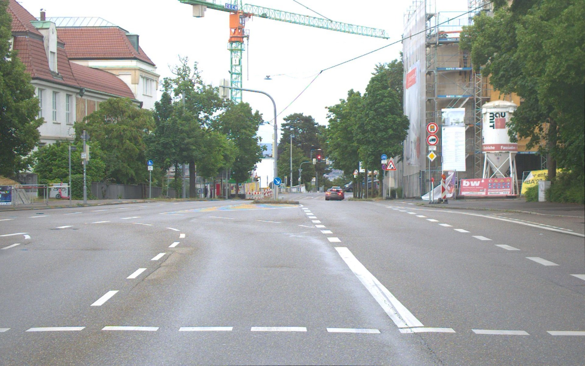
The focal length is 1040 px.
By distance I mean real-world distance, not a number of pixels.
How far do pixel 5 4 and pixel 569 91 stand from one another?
115 feet

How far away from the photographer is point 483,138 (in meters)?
74.5

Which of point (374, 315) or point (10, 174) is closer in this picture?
point (374, 315)

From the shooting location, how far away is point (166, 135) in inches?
3091

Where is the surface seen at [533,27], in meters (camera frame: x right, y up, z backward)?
(9.52, 5.92, -41.00)

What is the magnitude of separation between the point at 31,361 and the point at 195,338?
5.61 feet

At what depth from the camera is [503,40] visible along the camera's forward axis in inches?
2070

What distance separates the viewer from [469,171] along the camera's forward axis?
7666 centimetres

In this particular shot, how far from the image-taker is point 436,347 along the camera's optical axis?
9.06 m

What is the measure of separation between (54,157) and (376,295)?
57.9 meters

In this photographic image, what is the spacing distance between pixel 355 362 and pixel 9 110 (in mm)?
54849

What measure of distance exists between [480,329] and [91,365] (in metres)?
4.07

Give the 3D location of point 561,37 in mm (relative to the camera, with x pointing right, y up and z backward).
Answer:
(10373, 5393, -39895)

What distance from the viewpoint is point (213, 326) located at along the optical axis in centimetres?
1007

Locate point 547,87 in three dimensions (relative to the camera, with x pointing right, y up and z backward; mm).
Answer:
(9721, 3423, -39438)

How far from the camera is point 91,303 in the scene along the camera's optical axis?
39.2 feet

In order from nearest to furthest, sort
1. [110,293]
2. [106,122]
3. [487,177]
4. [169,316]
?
1. [169,316]
2. [110,293]
3. [487,177]
4. [106,122]

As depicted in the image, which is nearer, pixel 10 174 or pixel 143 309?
pixel 143 309

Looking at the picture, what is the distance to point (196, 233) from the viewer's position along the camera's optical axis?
24.6 meters

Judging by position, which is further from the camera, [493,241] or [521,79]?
[521,79]

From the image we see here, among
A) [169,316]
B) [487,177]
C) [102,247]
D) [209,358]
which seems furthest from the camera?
[487,177]

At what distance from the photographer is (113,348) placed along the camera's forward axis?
345 inches

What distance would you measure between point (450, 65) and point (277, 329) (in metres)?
69.5
